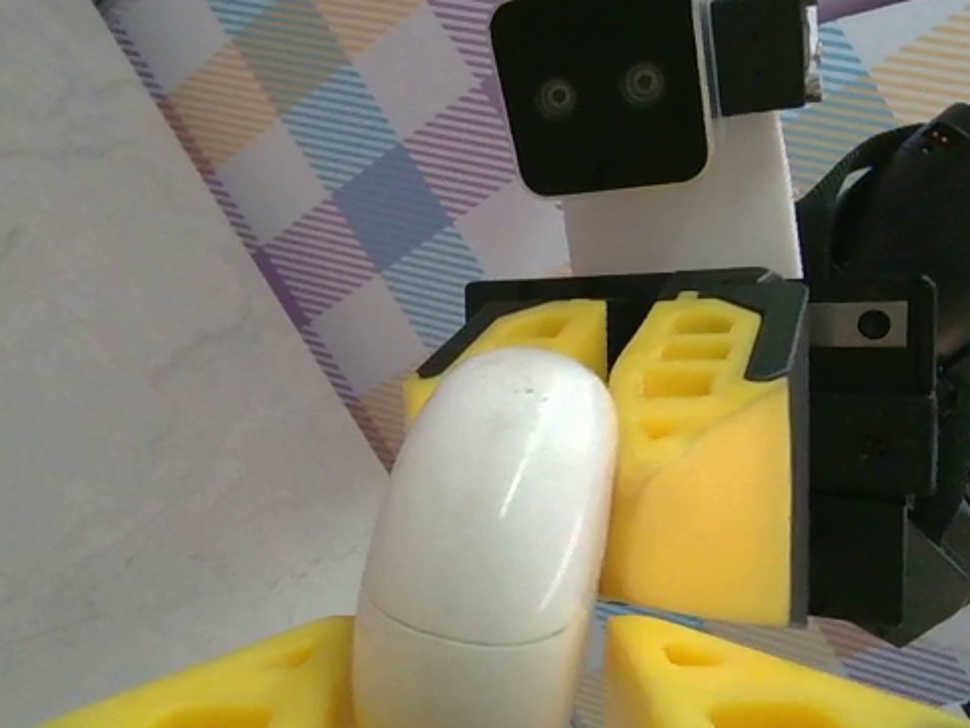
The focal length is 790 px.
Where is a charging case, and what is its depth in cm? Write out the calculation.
Location: (494, 540)
Edge pixels: (367, 557), (592, 607)
Span in pixels = sqrt((592 - 367)^2 + (607 - 557)^2) = 230 px
Real span: about 2.3 cm
Depth = focal length * real span / span in pixels = 790 * 2.3 / 230 = 7.9 cm
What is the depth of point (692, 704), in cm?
6.9
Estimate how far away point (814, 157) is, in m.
0.633
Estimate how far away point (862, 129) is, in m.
0.621
